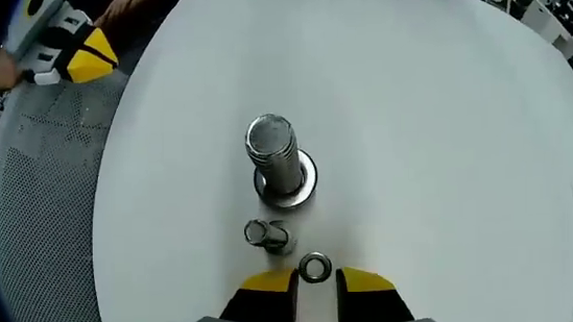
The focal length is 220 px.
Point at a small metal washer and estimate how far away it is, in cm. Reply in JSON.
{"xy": [313, 255], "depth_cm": 12.7}
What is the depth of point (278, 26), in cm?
20.0
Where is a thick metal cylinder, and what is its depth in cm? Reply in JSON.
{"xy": [271, 149], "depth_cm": 7.6}
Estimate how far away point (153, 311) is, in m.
0.111
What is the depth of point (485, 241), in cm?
12.4
